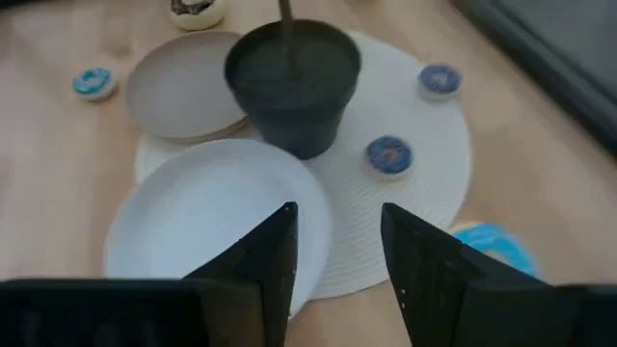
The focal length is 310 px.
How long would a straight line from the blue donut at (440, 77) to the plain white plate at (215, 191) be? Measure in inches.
approximately 11.4 inches
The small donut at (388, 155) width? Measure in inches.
approximately 1.8 inches
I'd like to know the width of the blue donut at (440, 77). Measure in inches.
approximately 1.8 inches
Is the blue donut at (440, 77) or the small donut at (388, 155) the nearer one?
the small donut
